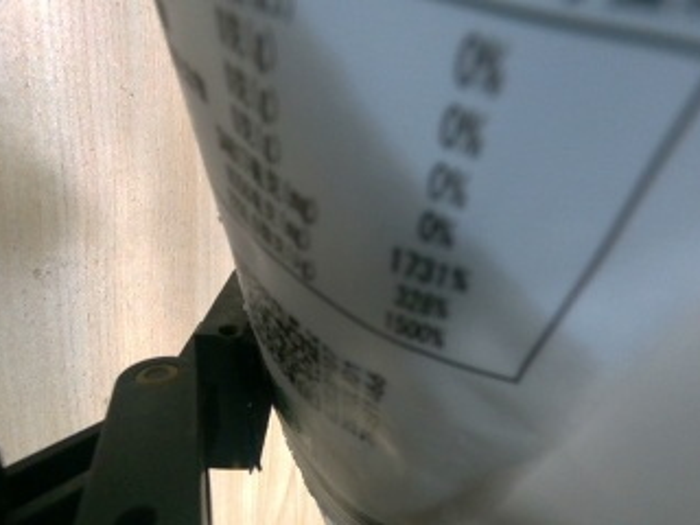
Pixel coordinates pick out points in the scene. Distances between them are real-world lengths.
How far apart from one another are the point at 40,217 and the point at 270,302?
108 millimetres

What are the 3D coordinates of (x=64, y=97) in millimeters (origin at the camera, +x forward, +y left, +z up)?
(134, 82, 47)

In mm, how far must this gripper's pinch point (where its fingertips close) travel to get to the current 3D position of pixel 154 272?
98

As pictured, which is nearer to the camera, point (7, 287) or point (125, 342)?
point (7, 287)

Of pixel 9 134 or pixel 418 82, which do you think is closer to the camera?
pixel 418 82

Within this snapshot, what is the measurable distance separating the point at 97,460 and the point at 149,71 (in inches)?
5.25

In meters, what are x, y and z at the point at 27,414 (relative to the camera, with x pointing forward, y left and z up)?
(0.142, 0.099, -0.047)

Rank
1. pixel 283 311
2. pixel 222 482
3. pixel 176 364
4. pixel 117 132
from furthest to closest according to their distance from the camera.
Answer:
pixel 222 482 → pixel 117 132 → pixel 176 364 → pixel 283 311

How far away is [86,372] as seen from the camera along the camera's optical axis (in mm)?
156

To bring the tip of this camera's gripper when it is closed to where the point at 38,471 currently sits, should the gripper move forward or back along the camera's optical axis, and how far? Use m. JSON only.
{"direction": "back", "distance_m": 0.044}

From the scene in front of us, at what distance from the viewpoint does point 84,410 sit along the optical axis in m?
0.158

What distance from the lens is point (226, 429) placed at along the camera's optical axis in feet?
0.279

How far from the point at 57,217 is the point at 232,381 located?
0.303 feet

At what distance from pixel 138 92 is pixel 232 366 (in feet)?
0.364

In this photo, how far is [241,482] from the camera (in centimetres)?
23.9

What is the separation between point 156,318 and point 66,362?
34mm

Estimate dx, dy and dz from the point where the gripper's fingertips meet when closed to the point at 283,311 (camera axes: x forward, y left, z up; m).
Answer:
(-0.052, 0.016, 0.002)

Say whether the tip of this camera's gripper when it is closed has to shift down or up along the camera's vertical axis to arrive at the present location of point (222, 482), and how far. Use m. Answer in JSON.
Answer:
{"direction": "down", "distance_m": 0.097}

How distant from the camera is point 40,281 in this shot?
5.43 inches

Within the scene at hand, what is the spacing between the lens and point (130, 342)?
0.168 meters

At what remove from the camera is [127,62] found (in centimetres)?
14.8

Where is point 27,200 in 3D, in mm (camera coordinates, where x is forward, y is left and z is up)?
(131, 91, 17)

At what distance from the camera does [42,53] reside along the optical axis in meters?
0.127

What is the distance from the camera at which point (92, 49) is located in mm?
138

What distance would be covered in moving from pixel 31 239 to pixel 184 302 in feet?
0.206

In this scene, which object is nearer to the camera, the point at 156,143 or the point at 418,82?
the point at 418,82

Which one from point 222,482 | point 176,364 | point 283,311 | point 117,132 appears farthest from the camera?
point 222,482
